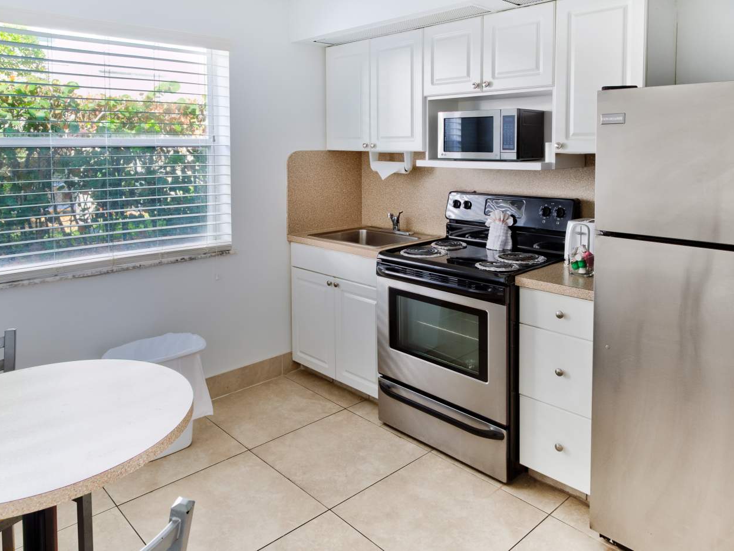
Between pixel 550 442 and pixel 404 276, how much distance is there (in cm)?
97

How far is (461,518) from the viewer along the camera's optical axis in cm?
242

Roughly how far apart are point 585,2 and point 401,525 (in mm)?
2190

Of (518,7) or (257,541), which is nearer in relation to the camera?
(257,541)

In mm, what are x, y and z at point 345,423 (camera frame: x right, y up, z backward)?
(-112, -780, -3241)

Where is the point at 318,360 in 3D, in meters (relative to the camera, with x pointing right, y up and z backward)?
(-0.29, -0.51, -3.72)

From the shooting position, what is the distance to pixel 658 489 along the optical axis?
6.72ft

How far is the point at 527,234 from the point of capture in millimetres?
3102

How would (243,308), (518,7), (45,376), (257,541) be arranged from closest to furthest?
1. (45,376)
2. (257,541)
3. (518,7)
4. (243,308)

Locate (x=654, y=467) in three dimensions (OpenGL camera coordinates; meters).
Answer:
(0.95, -0.63, -2.04)

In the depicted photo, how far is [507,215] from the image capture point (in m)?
3.14

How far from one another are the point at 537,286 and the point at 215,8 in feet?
7.38

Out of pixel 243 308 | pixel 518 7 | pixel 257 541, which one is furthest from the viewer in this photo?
pixel 243 308

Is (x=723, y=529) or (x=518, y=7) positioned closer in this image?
(x=723, y=529)

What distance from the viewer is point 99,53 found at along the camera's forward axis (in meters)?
2.92

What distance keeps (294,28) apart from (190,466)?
8.08 feet

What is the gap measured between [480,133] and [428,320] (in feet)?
3.00

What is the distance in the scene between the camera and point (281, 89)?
3.62 m

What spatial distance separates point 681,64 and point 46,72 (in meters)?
2.78

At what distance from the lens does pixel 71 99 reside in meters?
2.85

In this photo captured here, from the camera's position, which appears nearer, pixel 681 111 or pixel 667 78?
pixel 681 111

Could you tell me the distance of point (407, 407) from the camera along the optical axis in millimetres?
3036

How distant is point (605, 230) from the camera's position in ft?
6.84
